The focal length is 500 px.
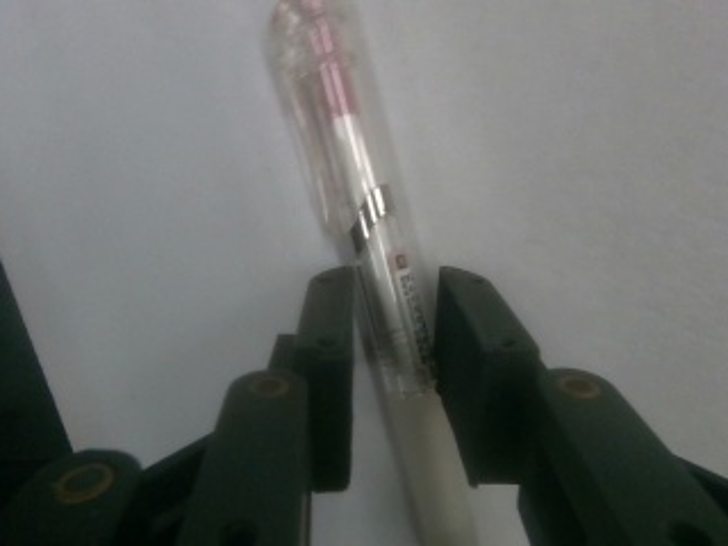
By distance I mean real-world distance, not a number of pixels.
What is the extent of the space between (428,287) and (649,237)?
0.052 meters

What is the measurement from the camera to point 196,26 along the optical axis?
0.107 metres

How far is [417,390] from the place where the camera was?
0.301 ft

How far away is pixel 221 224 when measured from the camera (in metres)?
0.109

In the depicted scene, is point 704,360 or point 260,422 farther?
point 704,360

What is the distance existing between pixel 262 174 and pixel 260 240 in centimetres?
1.5

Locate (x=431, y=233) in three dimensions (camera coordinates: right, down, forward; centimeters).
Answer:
(1.5, -0.9, 11.2)

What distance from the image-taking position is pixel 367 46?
10.9 centimetres

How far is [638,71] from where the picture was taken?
113mm

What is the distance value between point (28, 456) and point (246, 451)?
0.304ft

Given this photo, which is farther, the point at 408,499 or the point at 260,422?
the point at 408,499

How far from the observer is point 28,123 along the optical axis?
4.16 inches

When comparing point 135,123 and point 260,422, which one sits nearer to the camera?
point 260,422

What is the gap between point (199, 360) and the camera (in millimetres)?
110

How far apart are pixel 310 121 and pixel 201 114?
0.079ft

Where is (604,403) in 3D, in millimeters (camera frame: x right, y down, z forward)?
(31, 17, 64)

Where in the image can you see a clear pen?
(371, 262)

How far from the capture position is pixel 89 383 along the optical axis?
109 mm
